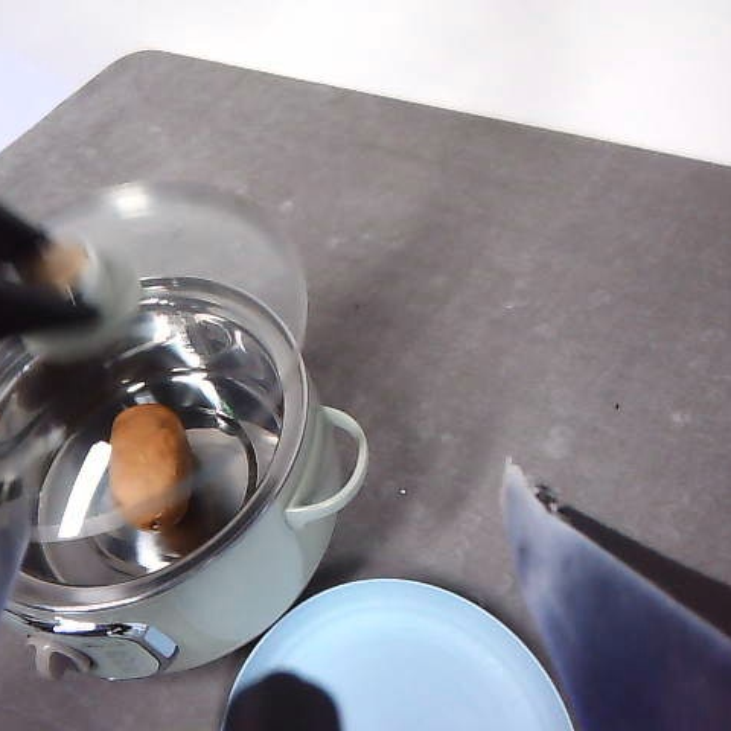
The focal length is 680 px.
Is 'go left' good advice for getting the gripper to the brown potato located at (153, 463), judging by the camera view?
yes

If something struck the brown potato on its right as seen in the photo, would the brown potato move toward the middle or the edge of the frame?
the edge

